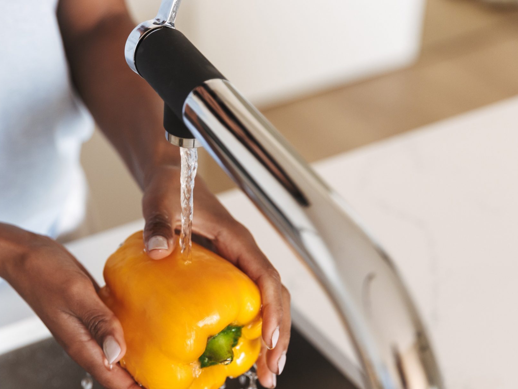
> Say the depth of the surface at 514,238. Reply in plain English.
Along the camera's viewing axis, the surface at 514,238 is 844 millimeters out.
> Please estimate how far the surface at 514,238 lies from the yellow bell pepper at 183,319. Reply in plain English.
Straight-line distance, the surface at 514,238 to the yellow bell pepper at 183,319: 331 millimeters.
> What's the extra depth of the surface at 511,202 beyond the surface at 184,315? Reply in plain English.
Depth-wise, the surface at 511,202 exceeds the surface at 184,315 by 245 millimeters.
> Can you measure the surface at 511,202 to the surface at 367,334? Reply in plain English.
The distance from the surface at 511,202 to the surface at 367,334 is 494 millimeters.
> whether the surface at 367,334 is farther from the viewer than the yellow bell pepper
No.
